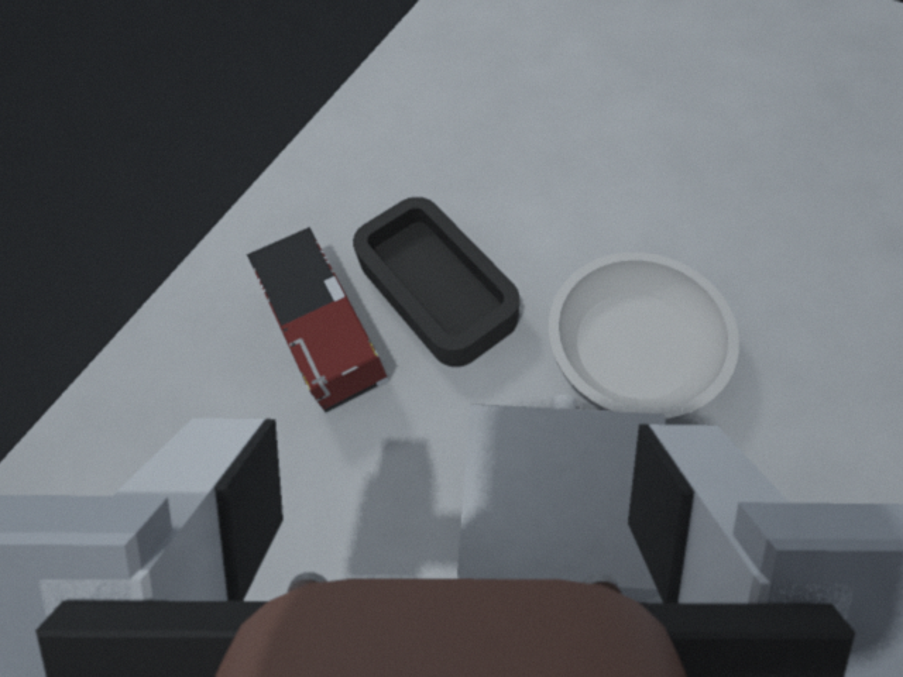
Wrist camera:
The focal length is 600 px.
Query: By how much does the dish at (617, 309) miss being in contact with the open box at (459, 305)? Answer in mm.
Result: 13
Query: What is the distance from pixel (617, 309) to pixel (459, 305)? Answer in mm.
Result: 69
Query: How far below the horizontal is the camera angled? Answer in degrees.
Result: 63
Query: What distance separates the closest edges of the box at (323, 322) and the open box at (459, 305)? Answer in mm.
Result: 13
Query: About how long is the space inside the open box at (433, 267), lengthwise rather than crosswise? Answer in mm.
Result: 66
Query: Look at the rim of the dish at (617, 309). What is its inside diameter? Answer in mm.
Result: 67
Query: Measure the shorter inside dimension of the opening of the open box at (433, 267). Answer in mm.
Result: 30
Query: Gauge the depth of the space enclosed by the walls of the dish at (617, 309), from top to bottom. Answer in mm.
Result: 13
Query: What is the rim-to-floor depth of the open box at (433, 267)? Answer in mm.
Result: 11
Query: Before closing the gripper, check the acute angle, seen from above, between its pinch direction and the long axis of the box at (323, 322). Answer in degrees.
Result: 61
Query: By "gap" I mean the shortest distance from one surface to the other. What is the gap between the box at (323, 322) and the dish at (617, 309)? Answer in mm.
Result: 67
